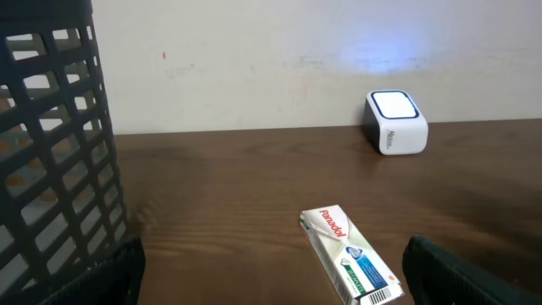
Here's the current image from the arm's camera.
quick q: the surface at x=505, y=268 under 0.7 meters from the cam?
yes
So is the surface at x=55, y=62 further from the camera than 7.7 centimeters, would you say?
yes
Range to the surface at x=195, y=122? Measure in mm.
625
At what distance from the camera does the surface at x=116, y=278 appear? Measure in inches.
3.2
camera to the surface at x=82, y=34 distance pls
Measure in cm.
21.4
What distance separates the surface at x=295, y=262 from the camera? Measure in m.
0.305
